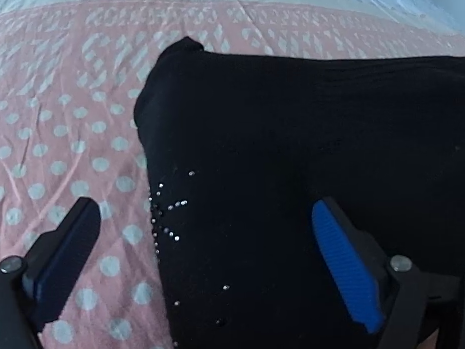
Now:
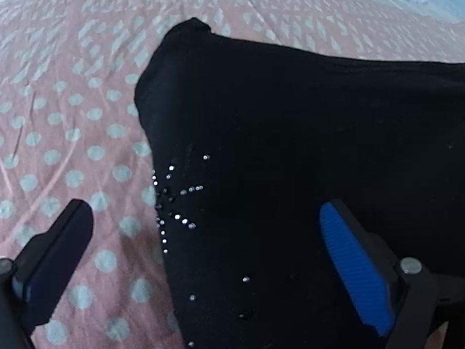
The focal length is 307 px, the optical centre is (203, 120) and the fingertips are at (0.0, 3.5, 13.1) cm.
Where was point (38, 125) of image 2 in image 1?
[45, 136]
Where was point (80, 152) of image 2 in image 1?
[85, 163]
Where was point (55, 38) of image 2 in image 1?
[59, 51]
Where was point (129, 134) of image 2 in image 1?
[131, 147]
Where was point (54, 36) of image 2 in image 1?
[58, 49]
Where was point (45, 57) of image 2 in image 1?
[50, 69]
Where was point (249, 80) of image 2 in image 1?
[245, 99]
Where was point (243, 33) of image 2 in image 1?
[242, 49]
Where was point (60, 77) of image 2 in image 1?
[65, 90]
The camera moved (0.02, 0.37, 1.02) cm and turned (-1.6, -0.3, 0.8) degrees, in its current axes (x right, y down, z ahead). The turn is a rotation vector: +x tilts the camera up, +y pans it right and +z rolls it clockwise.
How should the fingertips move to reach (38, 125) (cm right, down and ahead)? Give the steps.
Same point in image 1: (45, 136)
Lens distortion: too large to triangulate
Depth ≈ 16.3 cm
Right of the camera ≈ -9.8 cm
Down from the camera ≈ 0.3 cm
From the fingertips = (right, down, depth) - fingertips = (-9.8, 0.3, 16.3) - (0.0, 3.5, 13.1) = (-9.8, -3.2, 3.2) cm
Is that point where the fingertips would close? no
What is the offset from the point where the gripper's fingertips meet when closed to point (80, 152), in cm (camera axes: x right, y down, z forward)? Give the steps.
Same point in image 1: (85, 163)
Lens distortion: small
With the camera's turn undone = (85, 163) rotated by (1.6, 0.3, -0.8) degrees = (88, 156)
Shift in x = 88 - 80 = 8 px, too small to triangulate
Depth ≈ 15.5 cm
Right of the camera ≈ -6.6 cm
Down from the camera ≈ 1.7 cm
From the fingertips = (right, down, depth) - fingertips = (-6.6, 1.7, 15.5) - (0.0, 3.5, 13.1) = (-6.6, -1.8, 2.4) cm
Is that point where the fingertips would close? no
